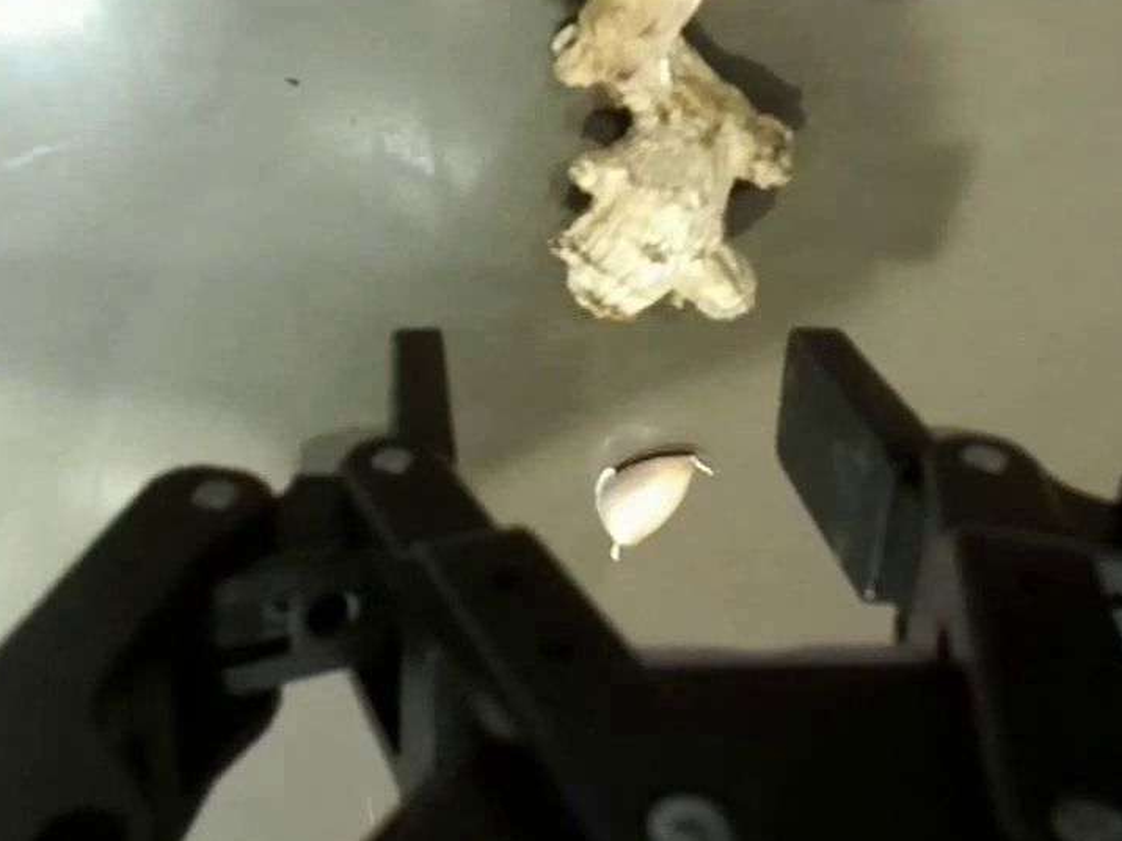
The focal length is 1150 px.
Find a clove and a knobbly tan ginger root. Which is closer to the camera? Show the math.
Clove: pixel (642, 498), depth ≈ 29.4 cm
Knobbly tan ginger root: pixel (661, 91), depth ≈ 20.8 cm
Compare the depths: 20.8 < 29.4
Closer: knobbly tan ginger root
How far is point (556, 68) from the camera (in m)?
0.22
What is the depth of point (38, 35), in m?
0.21
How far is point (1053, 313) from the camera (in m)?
0.27
